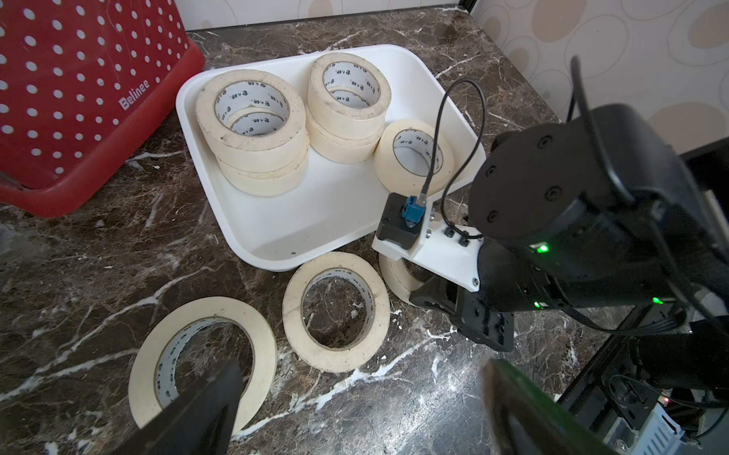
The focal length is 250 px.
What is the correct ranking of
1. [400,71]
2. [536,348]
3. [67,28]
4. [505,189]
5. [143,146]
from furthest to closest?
[400,71]
[536,348]
[143,146]
[67,28]
[505,189]

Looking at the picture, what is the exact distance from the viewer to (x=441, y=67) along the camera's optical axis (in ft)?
1.761

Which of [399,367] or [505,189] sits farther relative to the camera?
[399,367]

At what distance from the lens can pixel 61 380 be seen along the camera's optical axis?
228 mm

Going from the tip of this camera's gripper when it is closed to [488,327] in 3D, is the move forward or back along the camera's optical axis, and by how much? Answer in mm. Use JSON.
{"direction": "forward", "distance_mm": 108}

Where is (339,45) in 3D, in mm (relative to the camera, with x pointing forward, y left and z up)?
(487, 43, 325)

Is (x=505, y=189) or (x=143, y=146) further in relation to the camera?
(x=143, y=146)

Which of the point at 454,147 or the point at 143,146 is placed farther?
the point at 454,147

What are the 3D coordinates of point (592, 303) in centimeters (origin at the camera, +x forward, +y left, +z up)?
(15.7, -14.2, -4.4)

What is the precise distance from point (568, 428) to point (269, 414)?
0.271 metres

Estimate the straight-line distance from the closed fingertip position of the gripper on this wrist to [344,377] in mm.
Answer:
215

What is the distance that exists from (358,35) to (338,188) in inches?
13.44

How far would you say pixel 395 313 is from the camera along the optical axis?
321mm

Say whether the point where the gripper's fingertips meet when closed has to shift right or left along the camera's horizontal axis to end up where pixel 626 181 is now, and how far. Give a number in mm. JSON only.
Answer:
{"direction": "right", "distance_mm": 92}

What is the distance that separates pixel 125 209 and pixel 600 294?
44.0cm

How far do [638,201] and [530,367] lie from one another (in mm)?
333

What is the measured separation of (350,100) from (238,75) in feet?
0.521

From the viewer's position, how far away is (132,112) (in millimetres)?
288

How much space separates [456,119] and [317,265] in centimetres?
28.9

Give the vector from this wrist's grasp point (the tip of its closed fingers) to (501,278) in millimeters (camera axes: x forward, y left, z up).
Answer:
(96, -104, 14)

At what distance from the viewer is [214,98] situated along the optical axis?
285 millimetres

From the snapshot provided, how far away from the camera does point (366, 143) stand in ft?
1.169

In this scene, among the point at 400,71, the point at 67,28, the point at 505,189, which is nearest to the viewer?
the point at 505,189

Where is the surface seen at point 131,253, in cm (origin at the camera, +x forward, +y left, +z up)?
(27.8, 25.1, -2.7)

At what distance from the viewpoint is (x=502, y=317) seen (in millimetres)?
217

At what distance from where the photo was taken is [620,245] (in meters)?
0.109

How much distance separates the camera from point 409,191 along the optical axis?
36.1 centimetres
